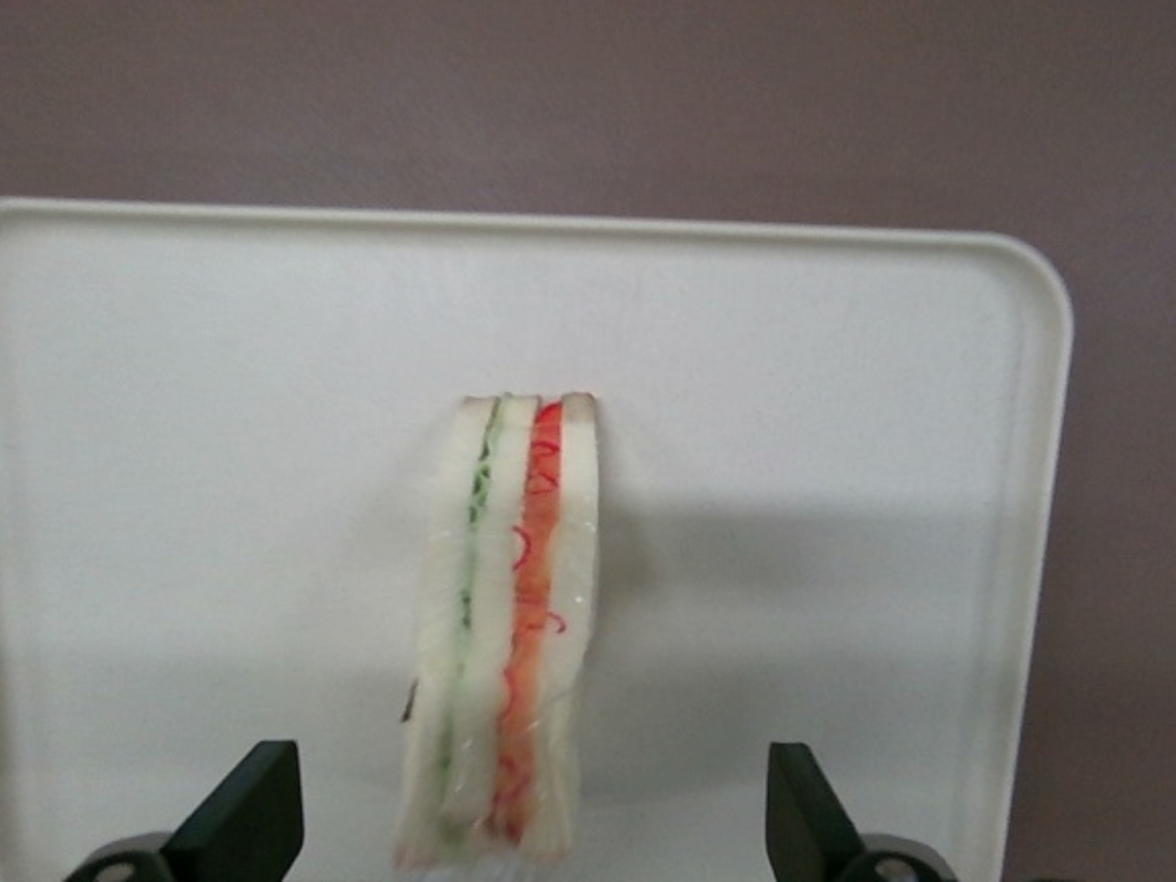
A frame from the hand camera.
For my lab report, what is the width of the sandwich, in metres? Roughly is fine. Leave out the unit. 0.05
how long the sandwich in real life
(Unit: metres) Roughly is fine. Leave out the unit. 0.14
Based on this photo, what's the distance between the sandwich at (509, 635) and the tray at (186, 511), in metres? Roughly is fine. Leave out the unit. 0.14
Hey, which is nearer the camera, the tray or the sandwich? sandwich
